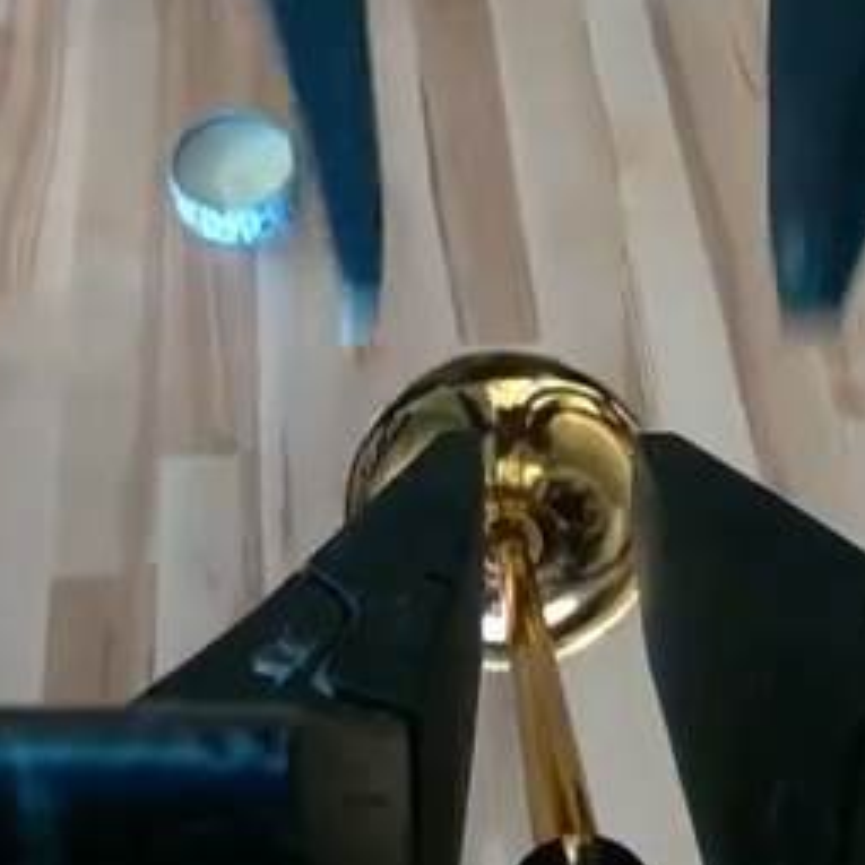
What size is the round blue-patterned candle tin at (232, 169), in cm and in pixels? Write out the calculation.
Real span: about 6.8 cm
Edges: (232, 110), (232, 245)
Span in pixels = 245 - 110 = 135 px
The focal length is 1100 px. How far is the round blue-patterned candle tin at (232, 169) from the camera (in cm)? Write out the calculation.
Depth = focal length * real span / span in pixels = 1100 * 6.8 / 135 = 55.4 cm
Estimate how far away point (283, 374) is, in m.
0.508
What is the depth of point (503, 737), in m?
0.437
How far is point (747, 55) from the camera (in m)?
0.616
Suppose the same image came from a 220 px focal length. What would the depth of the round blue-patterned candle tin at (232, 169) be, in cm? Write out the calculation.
Depth = focal length * real span / span in pixels = 220 * 6.8 / 135 = 11.1 cm
